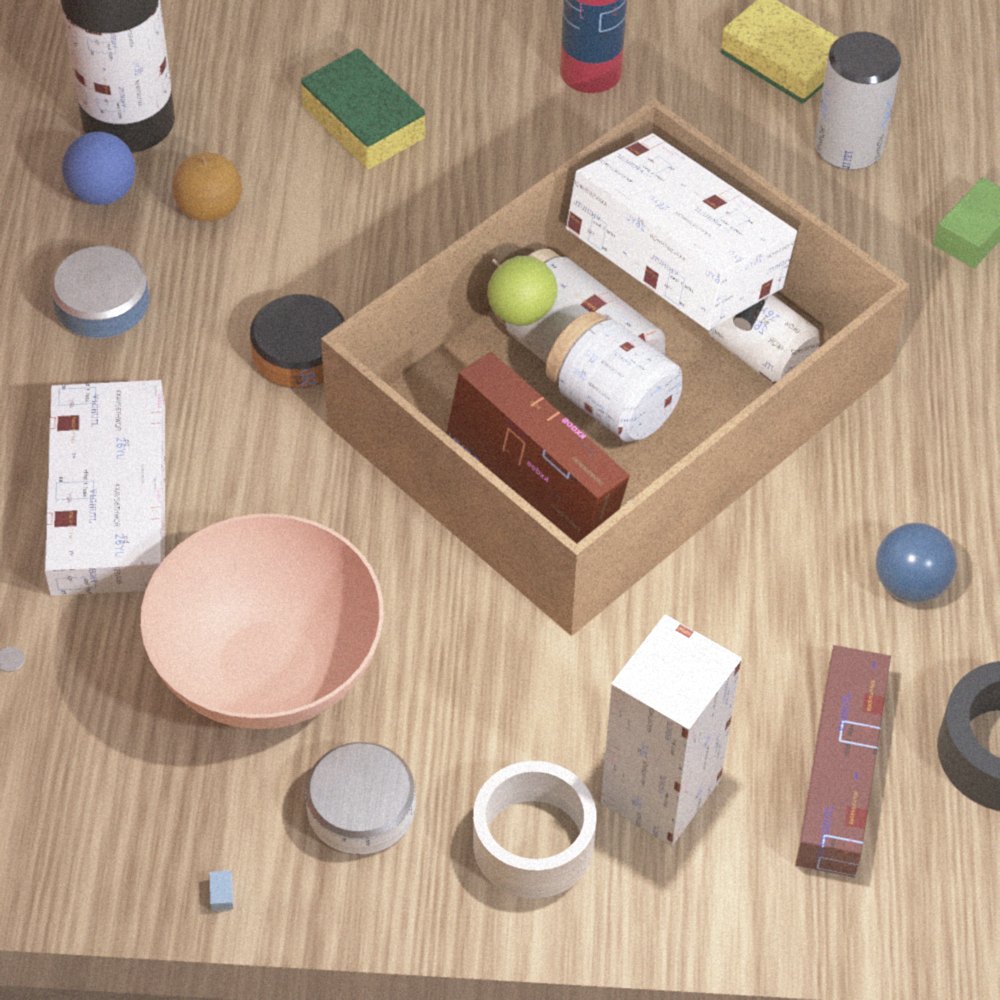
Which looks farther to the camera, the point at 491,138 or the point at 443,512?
the point at 491,138

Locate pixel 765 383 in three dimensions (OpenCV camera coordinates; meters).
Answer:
(0.234, -0.103, 2.263)

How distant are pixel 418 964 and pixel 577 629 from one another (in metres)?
0.323

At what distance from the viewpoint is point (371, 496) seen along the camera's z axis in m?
2.191

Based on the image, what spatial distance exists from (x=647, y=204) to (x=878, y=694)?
46.7 centimetres

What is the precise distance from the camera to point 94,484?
2146 mm

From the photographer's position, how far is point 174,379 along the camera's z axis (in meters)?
2.261

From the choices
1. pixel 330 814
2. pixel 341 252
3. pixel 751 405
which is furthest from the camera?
pixel 341 252

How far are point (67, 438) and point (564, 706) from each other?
1.583 ft

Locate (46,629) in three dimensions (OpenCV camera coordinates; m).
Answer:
(-0.372, 0.106, 2.110)

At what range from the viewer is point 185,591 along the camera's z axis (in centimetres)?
208.5

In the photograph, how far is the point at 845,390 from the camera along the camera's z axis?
222.2cm

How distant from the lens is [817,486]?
2203mm

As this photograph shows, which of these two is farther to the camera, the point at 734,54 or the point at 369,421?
the point at 734,54

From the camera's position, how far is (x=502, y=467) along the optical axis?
7.044ft

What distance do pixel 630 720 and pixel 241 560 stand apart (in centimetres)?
38.9

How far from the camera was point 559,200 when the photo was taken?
227.3 cm

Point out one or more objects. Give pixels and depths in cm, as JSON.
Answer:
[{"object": "ball", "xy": [916, 562], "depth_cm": 208.5}, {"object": "bowl", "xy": [262, 620], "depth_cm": 211.2}]
